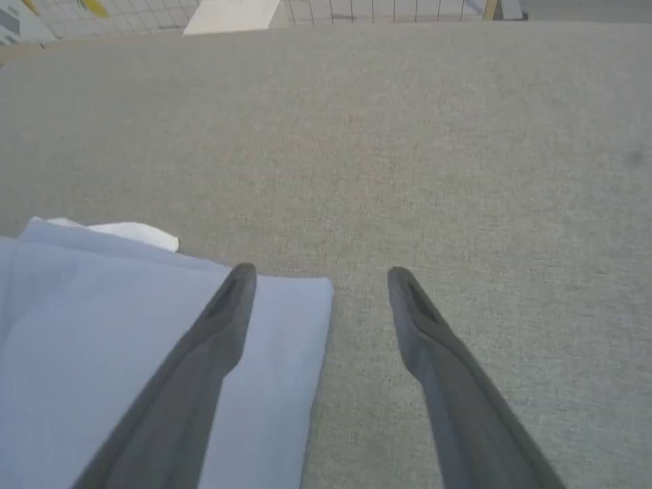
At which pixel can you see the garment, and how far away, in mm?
(78,353), 203 mm

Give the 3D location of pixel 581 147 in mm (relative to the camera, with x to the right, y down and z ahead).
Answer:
(172, -65, 229)

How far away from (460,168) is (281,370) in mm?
176

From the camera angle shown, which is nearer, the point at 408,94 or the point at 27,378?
the point at 27,378

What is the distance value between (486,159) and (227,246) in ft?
0.619

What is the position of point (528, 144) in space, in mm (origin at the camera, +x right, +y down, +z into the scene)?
(140, -69, 235)

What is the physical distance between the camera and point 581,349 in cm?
18.1

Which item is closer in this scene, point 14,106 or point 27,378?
point 27,378

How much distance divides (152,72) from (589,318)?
0.417m

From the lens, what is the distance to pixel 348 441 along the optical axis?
17.9 centimetres

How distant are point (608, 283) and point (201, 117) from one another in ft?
1.036

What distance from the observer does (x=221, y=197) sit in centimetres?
24.7

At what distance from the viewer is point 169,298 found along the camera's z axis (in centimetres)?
21.4

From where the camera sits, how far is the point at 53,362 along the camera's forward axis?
7.95 inches

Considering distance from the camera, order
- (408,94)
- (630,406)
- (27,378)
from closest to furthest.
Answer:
(630,406), (27,378), (408,94)

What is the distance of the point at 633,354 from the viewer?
0.582ft

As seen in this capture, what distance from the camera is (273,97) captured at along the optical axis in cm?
28.7

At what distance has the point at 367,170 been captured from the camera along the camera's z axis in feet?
0.795
